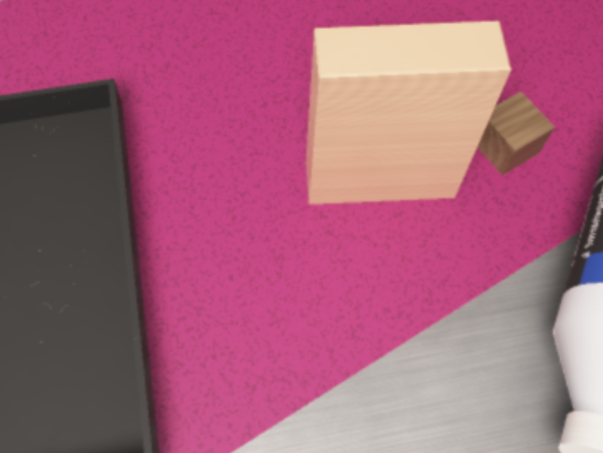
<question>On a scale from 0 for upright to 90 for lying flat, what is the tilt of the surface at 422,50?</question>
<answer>90°</answer>
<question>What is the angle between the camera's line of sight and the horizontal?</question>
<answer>65°</answer>
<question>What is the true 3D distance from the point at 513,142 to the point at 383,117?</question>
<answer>8.9 cm</answer>
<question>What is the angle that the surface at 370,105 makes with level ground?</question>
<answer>90°</answer>
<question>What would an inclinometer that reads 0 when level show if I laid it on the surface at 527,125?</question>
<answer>0°</answer>
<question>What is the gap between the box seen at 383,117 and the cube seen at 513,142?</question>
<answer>1.7 cm</answer>
